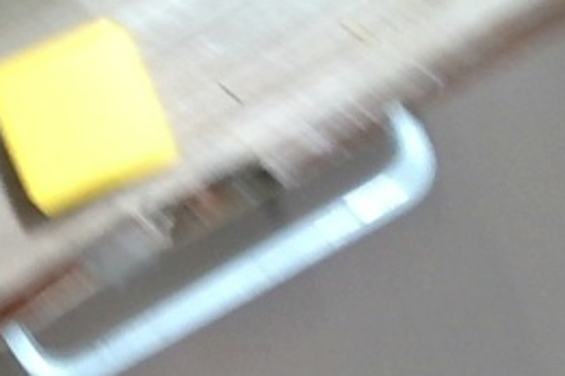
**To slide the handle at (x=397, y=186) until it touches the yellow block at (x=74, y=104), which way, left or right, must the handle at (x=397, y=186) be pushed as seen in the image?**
Left

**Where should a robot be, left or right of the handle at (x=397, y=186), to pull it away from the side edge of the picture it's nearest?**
Left

